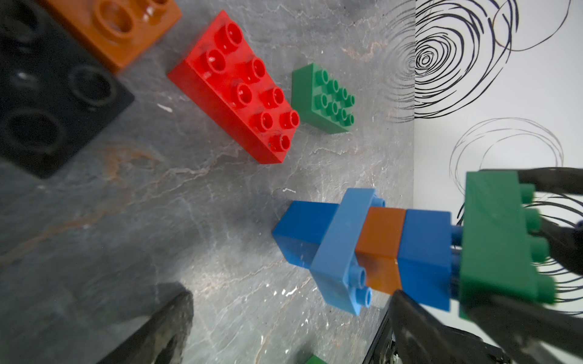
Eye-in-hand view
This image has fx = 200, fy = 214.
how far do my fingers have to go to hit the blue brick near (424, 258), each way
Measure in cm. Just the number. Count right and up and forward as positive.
[+5.8, +2.2, +0.2]
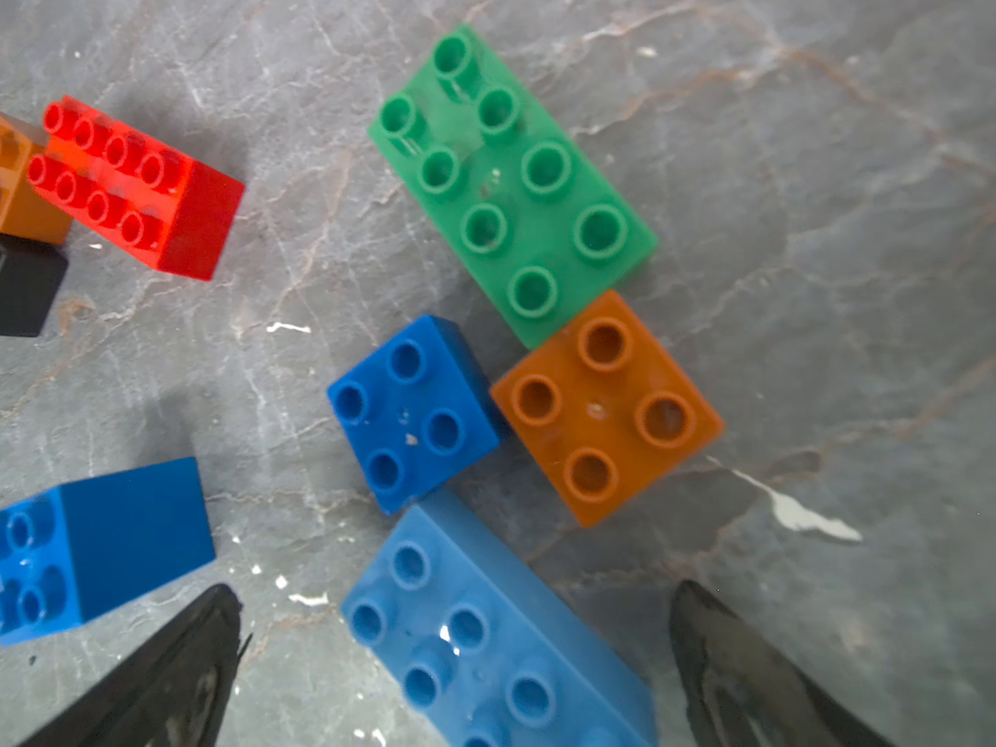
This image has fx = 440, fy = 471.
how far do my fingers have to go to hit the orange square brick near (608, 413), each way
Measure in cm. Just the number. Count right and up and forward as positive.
[+2.9, +3.9, +0.9]
